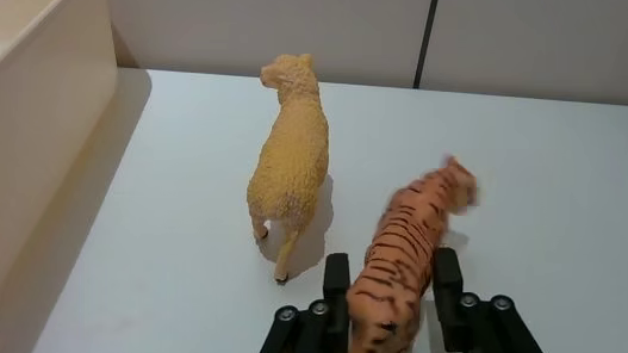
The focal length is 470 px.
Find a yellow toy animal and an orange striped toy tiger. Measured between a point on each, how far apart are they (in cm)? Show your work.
Yellow toy animal: at (290, 174), depth ~ 17.3 cm
Orange striped toy tiger: at (385, 293), depth ~ 15.3 cm
Difference across the image ~ 5.2 cm
Depth difference = 17.3 - 15.3 = 2.0 cm
Straight-line distance = sqrt(difference across the image**2 + depth difference**2) = sqrt(5.2**2 + 2.0**2) = 5.6 cm
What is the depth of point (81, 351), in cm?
16.4
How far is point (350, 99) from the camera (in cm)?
31.2
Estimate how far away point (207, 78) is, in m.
0.305
